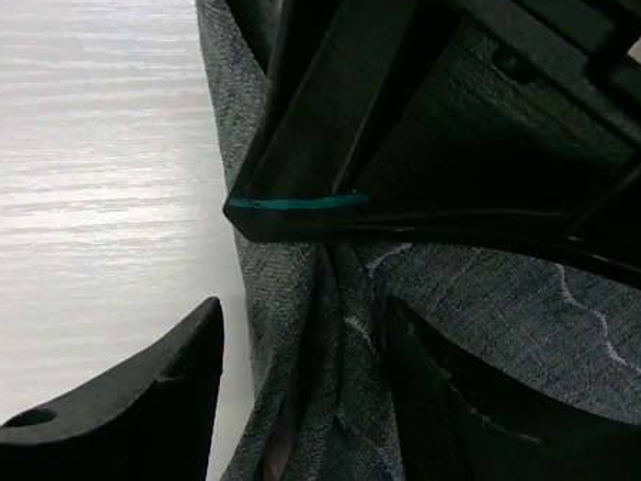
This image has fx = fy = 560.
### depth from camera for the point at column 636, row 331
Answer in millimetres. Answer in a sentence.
The point at column 636, row 331 has a depth from the camera of 169 mm.

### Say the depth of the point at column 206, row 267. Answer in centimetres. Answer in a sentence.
Seen from the camera, the point at column 206, row 267 lies at a depth of 16.0 cm.

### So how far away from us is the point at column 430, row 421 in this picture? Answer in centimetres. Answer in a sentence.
Along the camera's viewing axis, the point at column 430, row 421 is 9.7 cm out.

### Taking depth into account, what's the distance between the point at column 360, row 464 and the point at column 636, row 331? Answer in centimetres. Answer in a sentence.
A string stretched from the point at column 360, row 464 to the point at column 636, row 331 would measure 9.1 cm.

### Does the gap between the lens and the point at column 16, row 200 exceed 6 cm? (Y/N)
Y

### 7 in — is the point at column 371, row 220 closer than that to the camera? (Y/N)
Y

